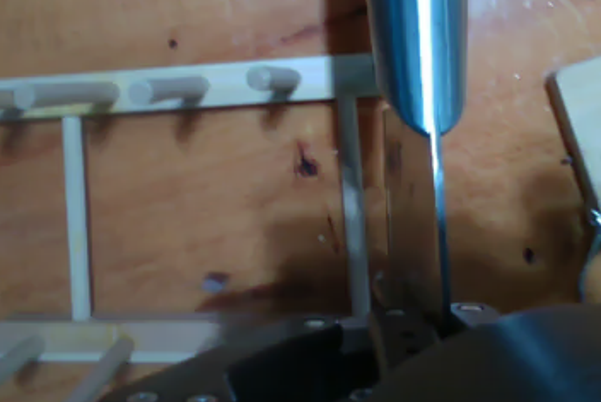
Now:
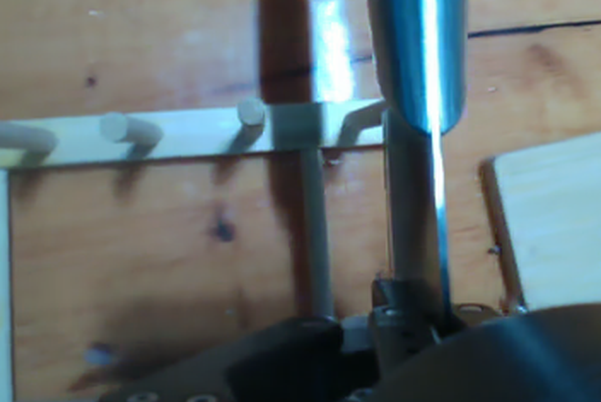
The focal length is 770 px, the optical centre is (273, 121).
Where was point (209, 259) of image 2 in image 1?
[297, 191]
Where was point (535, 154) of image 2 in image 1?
[596, 64]
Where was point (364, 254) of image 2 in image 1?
hidden
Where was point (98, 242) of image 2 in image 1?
[195, 184]
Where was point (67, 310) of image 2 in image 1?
[177, 245]
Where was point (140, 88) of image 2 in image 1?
[216, 43]
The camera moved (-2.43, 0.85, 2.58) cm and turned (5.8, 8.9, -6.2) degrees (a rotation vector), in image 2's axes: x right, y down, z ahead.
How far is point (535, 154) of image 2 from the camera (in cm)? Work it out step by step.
Same point in image 1: (596, 64)
Lens distortion: small
Corrected for the turn = (596, 64) rotated by (-5.8, -8.9, 6.2) degrees = (463, 170)
Parallax in x = 463 - 535 = -72 px
Pixels from centre = 463 - 273 = 190 px
Depth = (focal length · move right - pixels from centre · move ahead) / parallax = (770 · (-2.43) - 190 · 2.58) / (-72) = (-1871.1 - 490.2) / (-72) = -2361.3 / (-72) = 32.8 cm
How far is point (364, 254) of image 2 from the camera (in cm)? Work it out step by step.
Same point in image 1: hidden, so can't triangulate
Depth ≈ 33.6 cm
